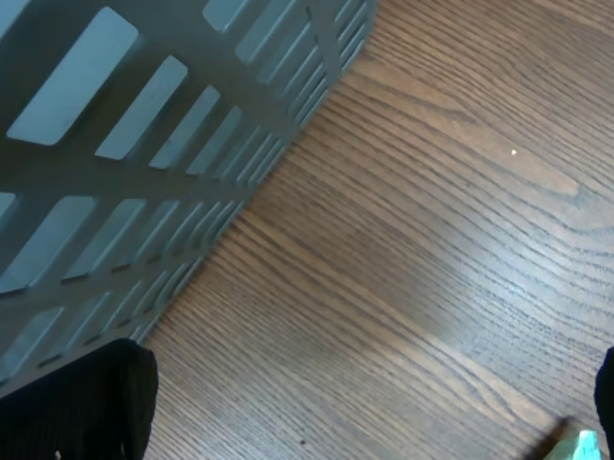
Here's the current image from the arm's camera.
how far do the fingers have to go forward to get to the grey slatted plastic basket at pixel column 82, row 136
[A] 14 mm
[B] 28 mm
[B] 28 mm

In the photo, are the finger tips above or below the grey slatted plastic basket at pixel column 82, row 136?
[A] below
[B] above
[A] below

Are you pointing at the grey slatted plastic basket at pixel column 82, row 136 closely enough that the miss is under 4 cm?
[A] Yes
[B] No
[B] No

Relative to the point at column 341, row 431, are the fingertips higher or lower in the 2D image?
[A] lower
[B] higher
[B] higher

